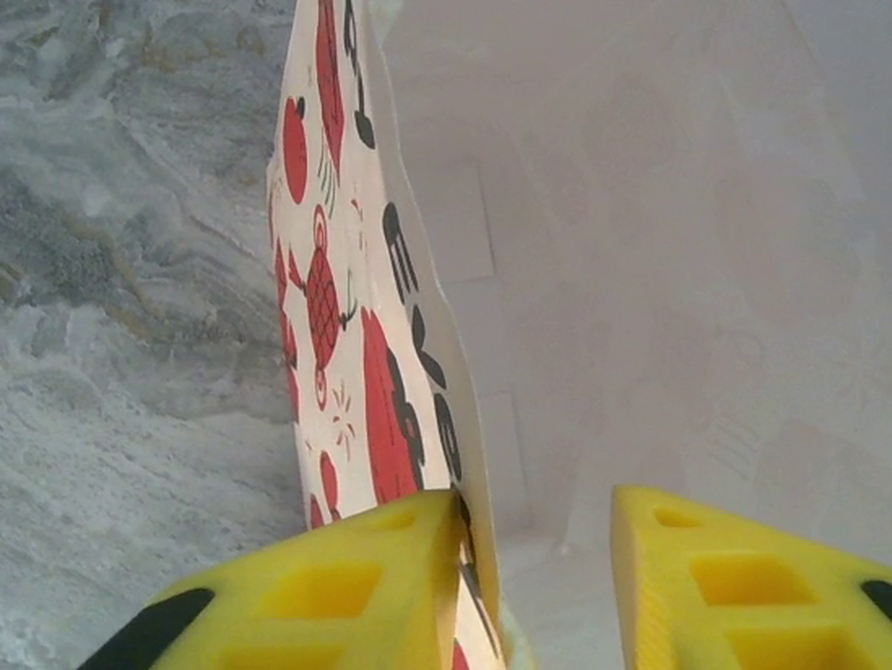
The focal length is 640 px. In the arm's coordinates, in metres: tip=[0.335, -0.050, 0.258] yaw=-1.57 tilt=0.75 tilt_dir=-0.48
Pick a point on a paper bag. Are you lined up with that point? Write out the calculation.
Paper bag: at (382, 397)
Going straight down, the gripper lands at: (338, 445)
Offset right in the image ~ -0.016 m (measured in the arm's xy plane; from this camera angle, the point appears right of the landing spot)
Offset up in the image ~ 0.019 m
Image right, in the arm's axes = (cos(yaw), sin(yaw)) = (cos(-1.57), sin(-1.57)) = (0.001, -1.000)
Image up, in the arm's axes = (-sin(yaw), cos(yaw)) = (1.000, 0.001)
Move = offset right * image right + offset up * image up = -0.016 * (0.001, -1.000) + 0.019 * (1.000, 0.001) = (0.019, 0.016) m
New position = tip + move = (0.335, -0.050) + (0.019, 0.016) = (0.354, -0.034) m
Distance to move = sqrt(0.019**2 + 0.016**2) = 0.025 m
Lined up (within 0.02 m)? 0.025 >= 0.02, so no
